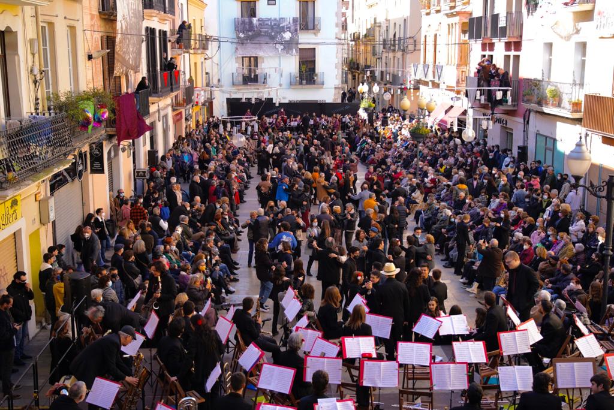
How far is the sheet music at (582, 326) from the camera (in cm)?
1125.8
